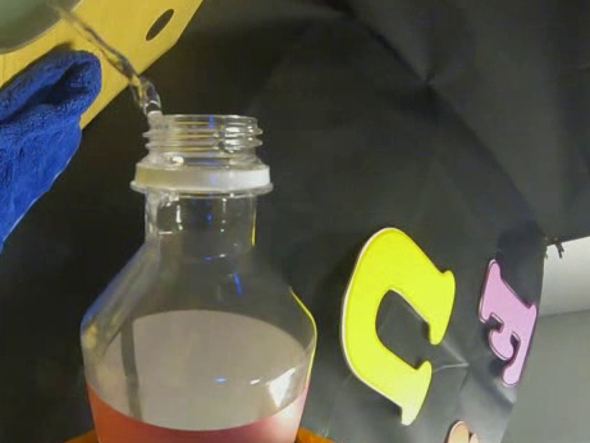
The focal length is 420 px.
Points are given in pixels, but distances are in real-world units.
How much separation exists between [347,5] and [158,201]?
2.712 ft

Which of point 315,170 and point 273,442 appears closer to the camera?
point 273,442

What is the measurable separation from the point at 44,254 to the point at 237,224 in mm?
409

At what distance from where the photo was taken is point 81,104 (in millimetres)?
245

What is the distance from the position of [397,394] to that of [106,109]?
0.699 metres

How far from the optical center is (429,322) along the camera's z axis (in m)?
0.740

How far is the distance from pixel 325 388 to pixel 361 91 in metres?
0.629

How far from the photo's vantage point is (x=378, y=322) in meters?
0.657

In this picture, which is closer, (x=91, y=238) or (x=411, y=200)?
(x=91, y=238)

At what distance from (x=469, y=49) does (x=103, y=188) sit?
74.1 centimetres

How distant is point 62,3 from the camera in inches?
3.27

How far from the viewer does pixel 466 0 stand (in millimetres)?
628

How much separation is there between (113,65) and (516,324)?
3.820 ft

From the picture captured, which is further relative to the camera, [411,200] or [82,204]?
[411,200]

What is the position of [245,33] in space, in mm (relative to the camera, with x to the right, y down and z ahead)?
(-70, -390, 677)

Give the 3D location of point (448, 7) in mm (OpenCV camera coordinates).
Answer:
(314, -447, 629)

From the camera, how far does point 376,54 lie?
0.820m

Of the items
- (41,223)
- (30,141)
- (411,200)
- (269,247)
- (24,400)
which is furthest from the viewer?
(411,200)

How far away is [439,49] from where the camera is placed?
0.761 meters

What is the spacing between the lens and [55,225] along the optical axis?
16.43 inches

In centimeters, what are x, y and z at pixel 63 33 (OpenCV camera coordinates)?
(-16.4, -17.0, 24.7)

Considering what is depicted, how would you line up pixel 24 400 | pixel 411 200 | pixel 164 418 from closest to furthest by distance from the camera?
1. pixel 164 418
2. pixel 24 400
3. pixel 411 200

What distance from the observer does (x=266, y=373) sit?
81 mm
